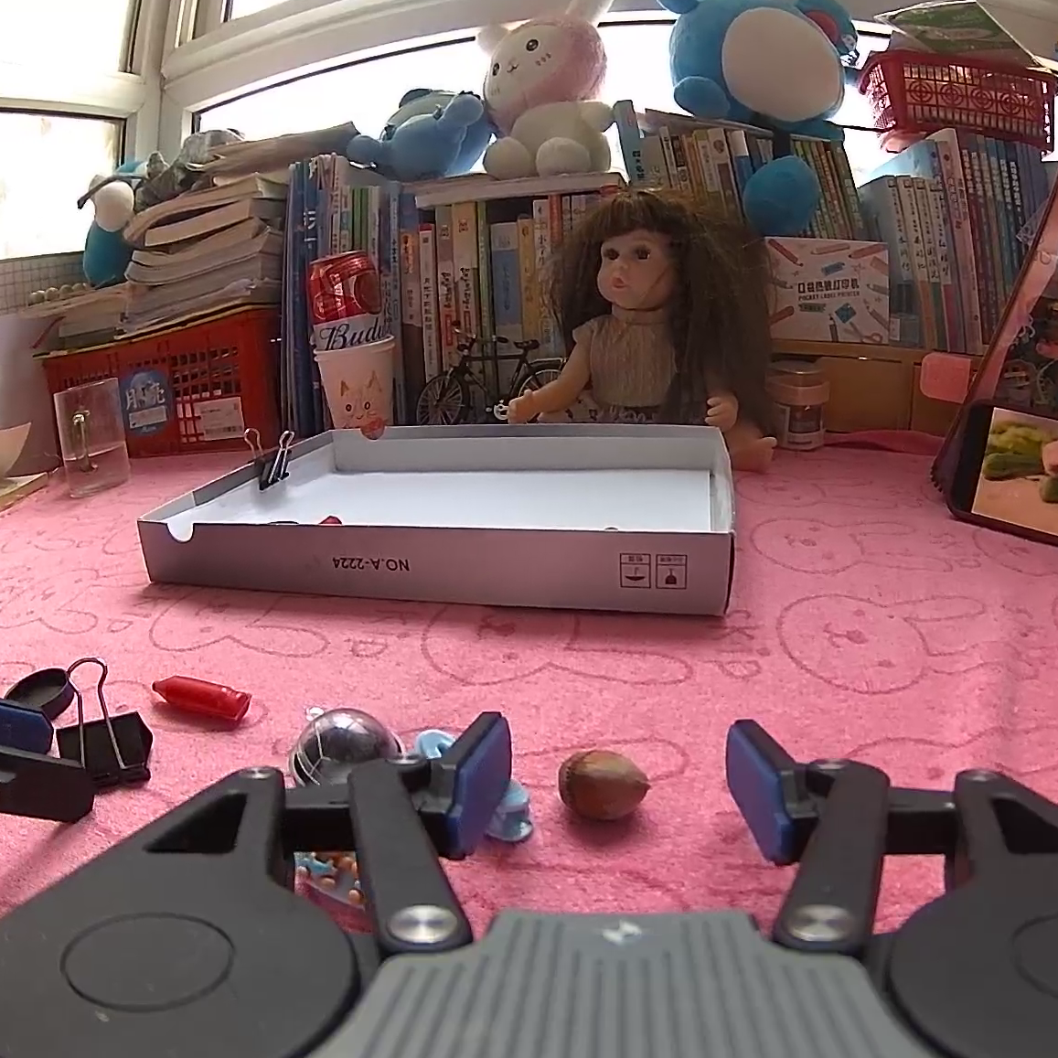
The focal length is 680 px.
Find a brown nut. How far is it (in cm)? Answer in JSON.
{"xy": [603, 785], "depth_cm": 16.5}
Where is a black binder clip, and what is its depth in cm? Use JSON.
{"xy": [272, 468], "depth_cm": 41.5}
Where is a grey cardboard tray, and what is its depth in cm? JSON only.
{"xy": [451, 569], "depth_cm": 28.0}
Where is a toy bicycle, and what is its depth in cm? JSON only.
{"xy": [487, 381], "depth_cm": 64.5}
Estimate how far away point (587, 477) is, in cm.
47.0
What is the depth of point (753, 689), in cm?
23.0
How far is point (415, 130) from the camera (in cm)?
58.8
